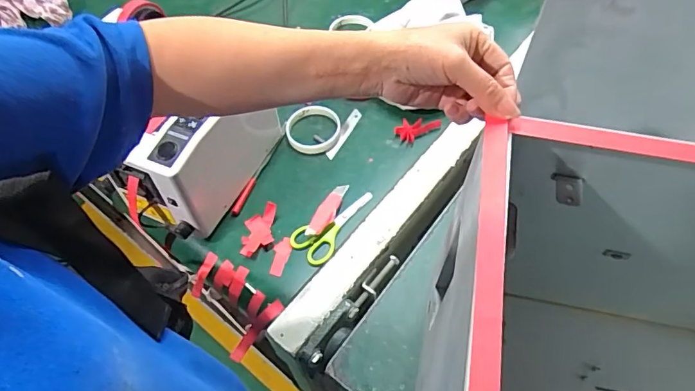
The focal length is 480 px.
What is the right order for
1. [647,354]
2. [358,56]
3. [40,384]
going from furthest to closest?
[647,354]
[358,56]
[40,384]

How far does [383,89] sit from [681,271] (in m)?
0.351

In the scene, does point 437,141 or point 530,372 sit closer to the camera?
point 530,372

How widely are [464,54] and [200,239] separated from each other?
0.453 m

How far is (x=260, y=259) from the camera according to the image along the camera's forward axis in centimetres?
62.3

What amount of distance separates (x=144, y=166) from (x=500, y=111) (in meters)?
0.395

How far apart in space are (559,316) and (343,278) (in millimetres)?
263

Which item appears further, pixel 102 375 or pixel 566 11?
pixel 566 11

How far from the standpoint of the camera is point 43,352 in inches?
8.59

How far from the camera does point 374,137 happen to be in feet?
2.375

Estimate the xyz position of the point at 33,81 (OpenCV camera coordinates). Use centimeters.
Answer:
(-18.8, -6.8, 28.5)

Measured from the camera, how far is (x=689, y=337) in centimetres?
55.4

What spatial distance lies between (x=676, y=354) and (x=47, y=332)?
0.619 m

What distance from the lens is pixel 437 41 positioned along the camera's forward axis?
0.324 meters

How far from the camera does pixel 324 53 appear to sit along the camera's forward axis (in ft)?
1.095

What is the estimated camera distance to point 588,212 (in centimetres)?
41.5

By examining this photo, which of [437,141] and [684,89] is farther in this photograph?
[437,141]

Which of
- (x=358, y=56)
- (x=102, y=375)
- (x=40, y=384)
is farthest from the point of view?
(x=358, y=56)

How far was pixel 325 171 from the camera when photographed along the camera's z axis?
27.52 inches

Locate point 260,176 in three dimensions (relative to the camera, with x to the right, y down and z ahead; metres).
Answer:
(-0.127, -0.028, 0.696)

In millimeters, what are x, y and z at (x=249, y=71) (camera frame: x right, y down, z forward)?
(-70, -89, 342)

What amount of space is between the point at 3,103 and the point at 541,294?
0.551 m

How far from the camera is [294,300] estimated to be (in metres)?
0.582
